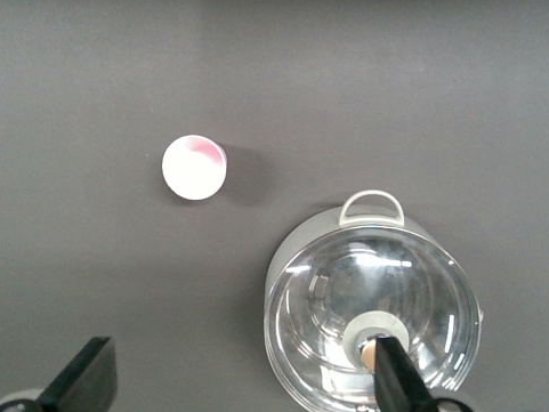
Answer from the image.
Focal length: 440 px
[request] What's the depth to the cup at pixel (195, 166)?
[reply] 542 millimeters
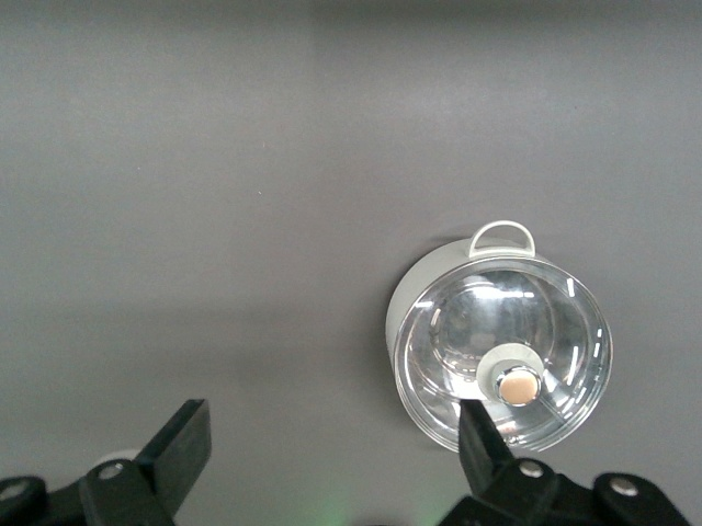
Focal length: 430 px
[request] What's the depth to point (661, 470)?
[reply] 644 millimeters
